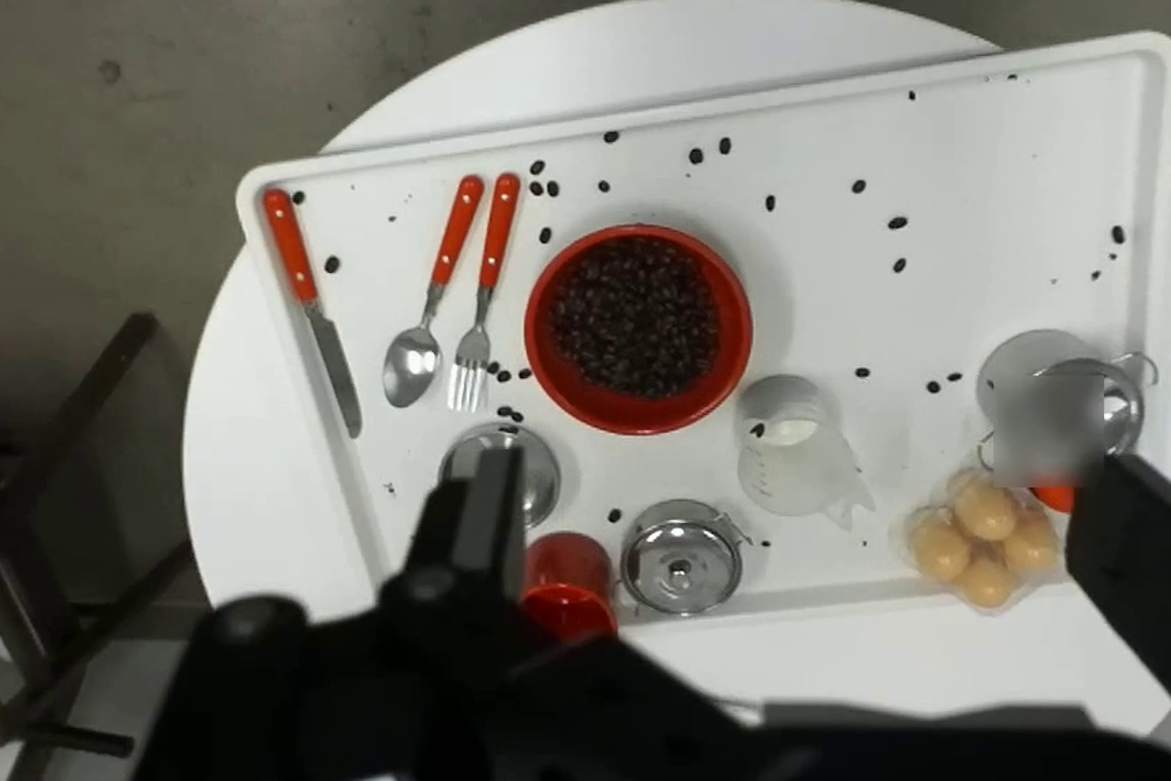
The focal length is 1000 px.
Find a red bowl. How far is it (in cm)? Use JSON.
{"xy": [625, 415], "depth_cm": 76.0}
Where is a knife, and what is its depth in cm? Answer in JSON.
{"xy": [280, 210], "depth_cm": 74.1}
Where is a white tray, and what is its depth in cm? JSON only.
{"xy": [1007, 145], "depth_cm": 70.3}
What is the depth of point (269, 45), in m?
1.50
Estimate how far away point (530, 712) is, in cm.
9.2
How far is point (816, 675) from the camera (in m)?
0.93
